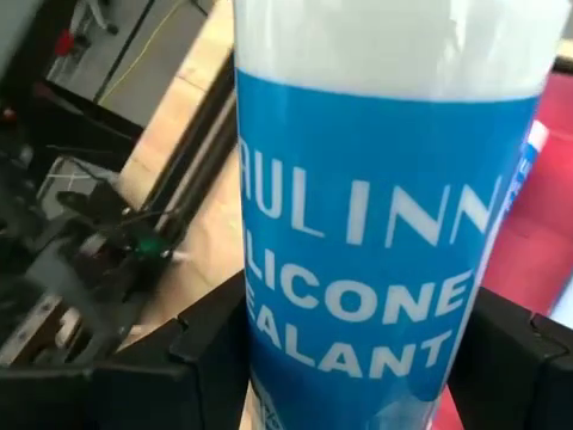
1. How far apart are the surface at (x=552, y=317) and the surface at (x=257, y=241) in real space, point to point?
About 22.3 cm.
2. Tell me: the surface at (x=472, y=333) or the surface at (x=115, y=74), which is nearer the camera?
The surface at (x=472, y=333).
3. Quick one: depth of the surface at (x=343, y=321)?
About 6.4 cm.
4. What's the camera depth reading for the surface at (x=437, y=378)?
About 7.5 cm.
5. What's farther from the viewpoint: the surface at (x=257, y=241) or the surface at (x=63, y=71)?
The surface at (x=63, y=71).
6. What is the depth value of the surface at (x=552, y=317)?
About 21.5 cm.
